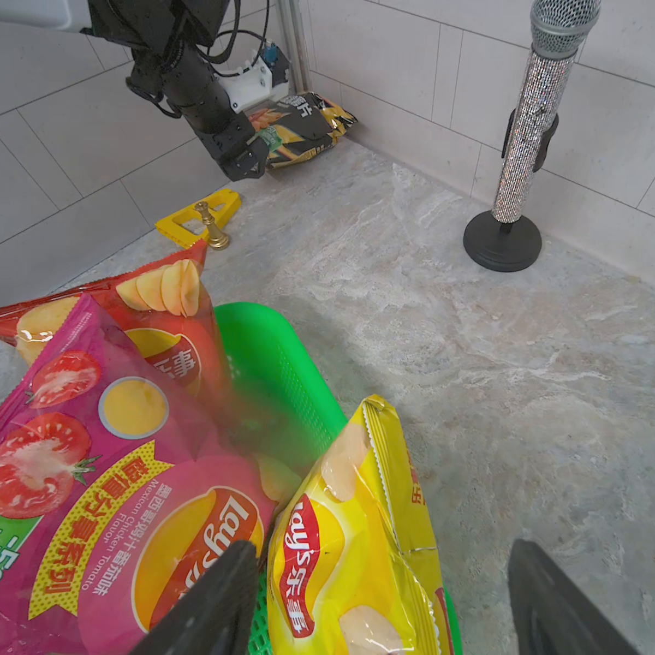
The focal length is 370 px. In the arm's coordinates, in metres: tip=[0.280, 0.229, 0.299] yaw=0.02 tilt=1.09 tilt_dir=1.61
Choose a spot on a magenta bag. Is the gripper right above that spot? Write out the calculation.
Magenta bag: pixel (97, 494)
Going straight down, the gripper lands at: (391, 594)
Gap right in the image ~ -0.181 m
Gap up in the image ~ 0.050 m
Image right, in the arm's axes = (cos(yaw), sin(yaw)) = (cos(0.02), sin(0.02)) = (1.000, 0.020)
Image up, in the arm's axes = (-sin(yaw), cos(yaw)) = (-0.020, 1.000)
Move = gap right * image right + gap up * image up = -0.181 * (1.000, 0.020) + 0.050 * (-0.020, 1.000) = (-0.182, 0.046) m
New position = tip + move = (0.280, 0.229) + (-0.182, 0.046) = (0.098, 0.275) m
Length of the move = sqrt((-0.182)**2 + 0.046**2) = 0.188 m
Lined up (within 0.02 m)? 0.188 >= 0.02, so no
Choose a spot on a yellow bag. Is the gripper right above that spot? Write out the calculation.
Yellow bag: pixel (356, 596)
Going straight down, the gripper lands at: (391, 594)
Gap right in the image ~ -0.018 m
Gap up in the image ~ 0.000 m
Image right, in the arm's axes = (cos(yaw), sin(yaw)) = (cos(0.02), sin(0.02)) = (1.000, 0.020)
Image up, in the arm's axes = (-sin(yaw), cos(yaw)) = (-0.020, 1.000)
Move = gap right * image right + gap up * image up = -0.018 * (1.000, 0.020) + 0.000 * (-0.020, 1.000) = (-0.018, 0.000) m
New position = tip + move = (0.280, 0.229) + (-0.018, 0.000) = (0.262, 0.229) m
Length of the move = sqrt((-0.018)**2 + 0.000**2) = 0.018 m
Lined up (within 0.02 m)? 0.018 < 0.02, so yes
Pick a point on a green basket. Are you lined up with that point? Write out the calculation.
Green basket: pixel (272, 367)
Going straight down, the gripper lands at: (391, 594)
Gap right in the image ~ -0.127 m
Gap up in the image ~ 0.201 m
Image right, in the arm's axes = (cos(yaw), sin(yaw)) = (cos(0.02), sin(0.02)) = (1.000, 0.020)
Image up, in the arm's axes = (-sin(yaw), cos(yaw)) = (-0.020, 1.000)
Move = gap right * image right + gap up * image up = -0.127 * (1.000, 0.020) + 0.201 * (-0.020, 1.000) = (-0.131, 0.198) m
New position = tip + move = (0.280, 0.229) + (-0.131, 0.198) = (0.149, 0.427) m
Length of the move = sqrt((-0.131)**2 + 0.198**2) = 0.237 m
Lined up (within 0.02 m)? 0.237 >= 0.02, so no
